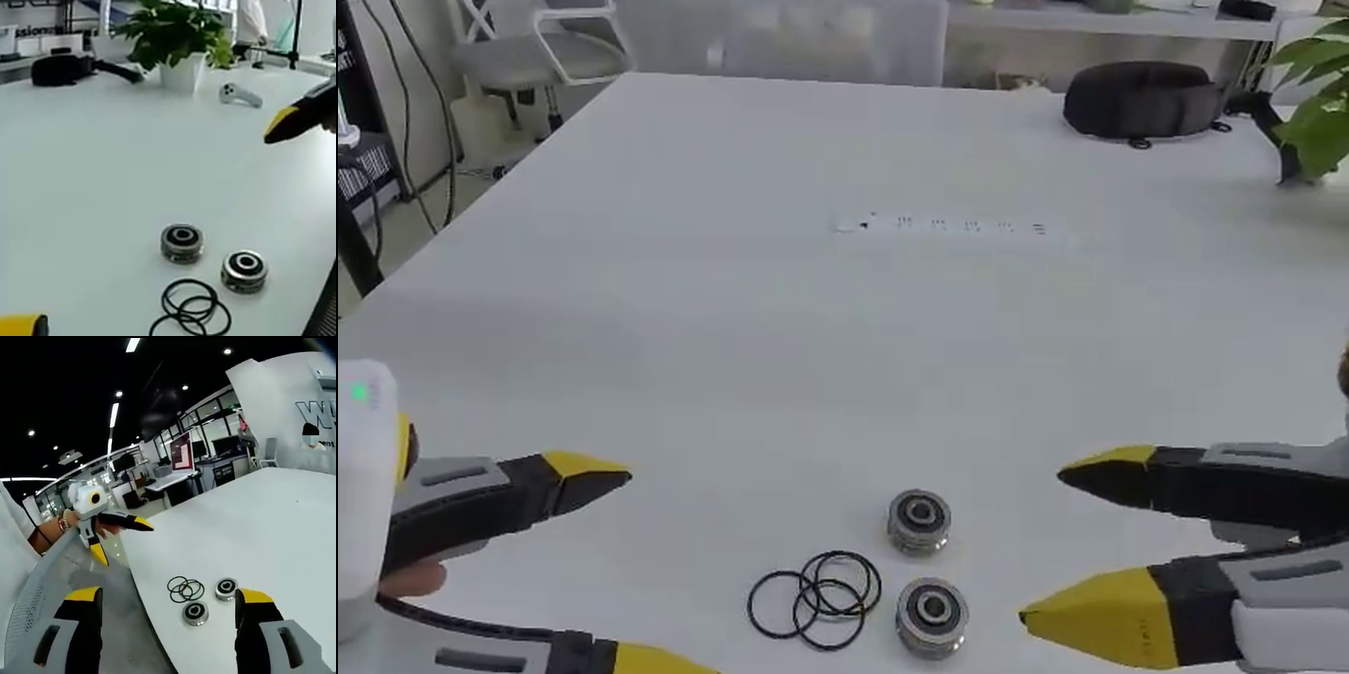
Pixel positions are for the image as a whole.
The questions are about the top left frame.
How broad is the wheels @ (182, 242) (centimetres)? 4.0 cm
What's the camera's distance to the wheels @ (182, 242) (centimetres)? 29.3 cm
